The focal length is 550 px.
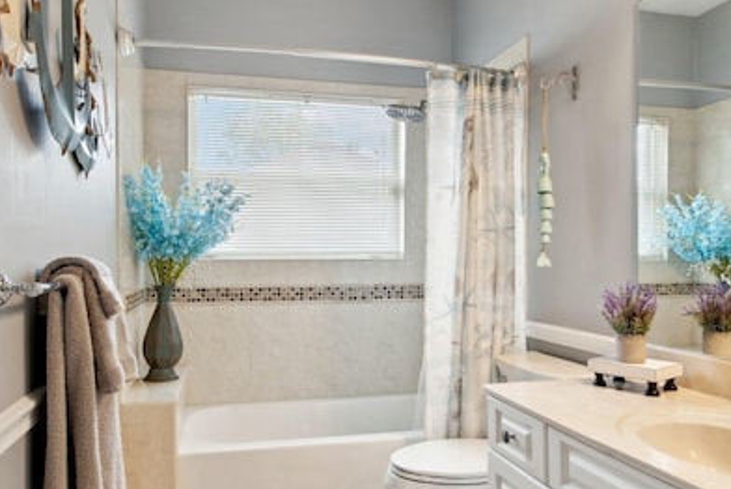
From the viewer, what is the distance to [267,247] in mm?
2957

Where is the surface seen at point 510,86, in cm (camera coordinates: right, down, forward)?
(62, -68, 246)

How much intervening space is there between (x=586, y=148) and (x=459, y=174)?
0.52 m

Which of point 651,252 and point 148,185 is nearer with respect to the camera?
point 651,252

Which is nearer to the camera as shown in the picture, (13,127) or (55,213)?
(13,127)

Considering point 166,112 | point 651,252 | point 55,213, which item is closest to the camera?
point 55,213

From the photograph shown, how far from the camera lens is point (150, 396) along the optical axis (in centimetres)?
204

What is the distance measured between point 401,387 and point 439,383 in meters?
0.84

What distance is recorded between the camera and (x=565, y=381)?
1671 millimetres

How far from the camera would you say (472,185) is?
94.6 inches

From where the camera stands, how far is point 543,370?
6.72ft

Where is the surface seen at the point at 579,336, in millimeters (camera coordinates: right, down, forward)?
(804, 354, 2100)

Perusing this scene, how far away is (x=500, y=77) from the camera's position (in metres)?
2.47

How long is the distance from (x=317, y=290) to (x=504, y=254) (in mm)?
1080

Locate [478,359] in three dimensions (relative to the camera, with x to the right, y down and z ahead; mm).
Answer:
(474, 490, 2328)

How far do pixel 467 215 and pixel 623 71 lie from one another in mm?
780

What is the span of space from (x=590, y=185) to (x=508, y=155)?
43 cm

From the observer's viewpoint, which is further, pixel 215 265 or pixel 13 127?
pixel 215 265

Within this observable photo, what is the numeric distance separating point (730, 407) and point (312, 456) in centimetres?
150

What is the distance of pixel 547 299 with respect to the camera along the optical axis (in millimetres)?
2350

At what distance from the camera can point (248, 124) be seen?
117 inches

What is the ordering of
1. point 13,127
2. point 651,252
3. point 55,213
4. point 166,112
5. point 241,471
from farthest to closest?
point 166,112 → point 241,471 → point 651,252 → point 55,213 → point 13,127

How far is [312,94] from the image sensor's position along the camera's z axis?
3.05 metres
